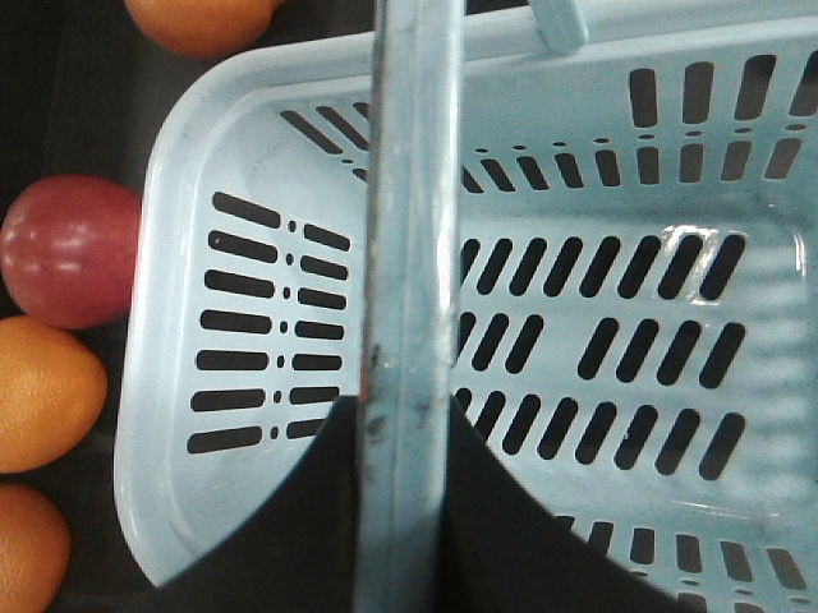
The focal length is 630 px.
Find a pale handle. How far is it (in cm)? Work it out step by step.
Location: (409, 192)
Opposite edges: (366, 304), (455, 308)
Size in pixels = sqrt((455 - 366)^2 + (308 - 304)^2) = 89 px
Physical size ≈ 1.2 cm
Depth = focal length * physical size / size in pixels = 630 * 1.2 / 89 = 8.5 cm
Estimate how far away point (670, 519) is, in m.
0.279
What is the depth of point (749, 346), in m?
0.277
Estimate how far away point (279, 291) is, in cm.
29.2
